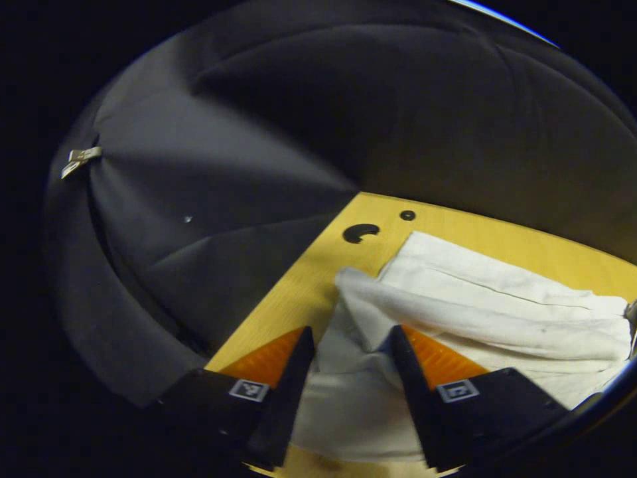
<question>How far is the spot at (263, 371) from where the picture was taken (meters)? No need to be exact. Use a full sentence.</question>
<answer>The z-distance from the camera to the spot at (263, 371) is 0.08 m.</answer>
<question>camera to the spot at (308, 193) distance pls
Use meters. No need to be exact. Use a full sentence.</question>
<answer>The estimated depth of the spot at (308, 193) from the camera is 0.30 m.</answer>
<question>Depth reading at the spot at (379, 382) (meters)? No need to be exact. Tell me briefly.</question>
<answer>The scene depth at the spot at (379, 382) is 0.10 m.</answer>
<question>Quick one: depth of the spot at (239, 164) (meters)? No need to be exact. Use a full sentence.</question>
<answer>Relative to the camera, the spot at (239, 164) sits at a depth of 0.28 m.</answer>
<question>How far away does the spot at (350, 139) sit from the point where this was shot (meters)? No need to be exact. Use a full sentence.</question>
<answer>In camera coordinates, the spot at (350, 139) has a depth of 0.22 m.</answer>
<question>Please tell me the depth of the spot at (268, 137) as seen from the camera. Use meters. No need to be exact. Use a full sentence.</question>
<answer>The camera is separated from the spot at (268, 137) by 0.25 m.</answer>
